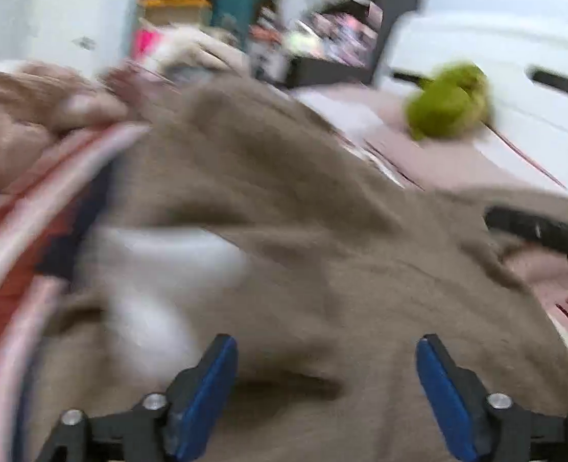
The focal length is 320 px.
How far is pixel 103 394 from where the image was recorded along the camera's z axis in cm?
17.0

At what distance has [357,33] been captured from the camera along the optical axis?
1.796 m

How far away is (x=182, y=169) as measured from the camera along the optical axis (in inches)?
8.84

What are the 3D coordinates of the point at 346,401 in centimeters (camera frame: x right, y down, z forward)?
(4.1, 12.0, 19.4)

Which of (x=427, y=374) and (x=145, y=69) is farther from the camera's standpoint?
(x=145, y=69)

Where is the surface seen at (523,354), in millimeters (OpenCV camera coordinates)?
(241, 124, 231)

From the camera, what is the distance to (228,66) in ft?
5.582

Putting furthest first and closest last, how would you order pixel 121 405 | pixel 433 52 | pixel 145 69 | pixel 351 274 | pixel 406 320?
1. pixel 433 52
2. pixel 145 69
3. pixel 351 274
4. pixel 406 320
5. pixel 121 405

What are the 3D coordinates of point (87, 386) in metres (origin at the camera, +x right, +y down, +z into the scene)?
(-0.142, 0.102, 0.167)

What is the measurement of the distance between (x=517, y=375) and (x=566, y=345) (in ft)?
0.341

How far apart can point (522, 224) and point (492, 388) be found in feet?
0.497

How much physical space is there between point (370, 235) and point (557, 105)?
2.446 feet

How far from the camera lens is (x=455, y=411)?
0.214ft

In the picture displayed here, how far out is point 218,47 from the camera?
63.64 inches

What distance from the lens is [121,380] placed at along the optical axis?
0.184 m

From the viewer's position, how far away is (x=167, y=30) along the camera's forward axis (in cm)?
157.8

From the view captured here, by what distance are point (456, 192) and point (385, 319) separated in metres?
0.308

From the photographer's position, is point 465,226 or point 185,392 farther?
point 465,226

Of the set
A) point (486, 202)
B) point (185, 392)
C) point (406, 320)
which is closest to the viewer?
point (185, 392)

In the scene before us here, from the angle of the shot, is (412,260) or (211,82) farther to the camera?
(412,260)

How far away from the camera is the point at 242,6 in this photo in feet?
7.463

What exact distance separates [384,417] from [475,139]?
0.826m

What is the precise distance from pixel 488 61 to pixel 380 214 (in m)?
0.894
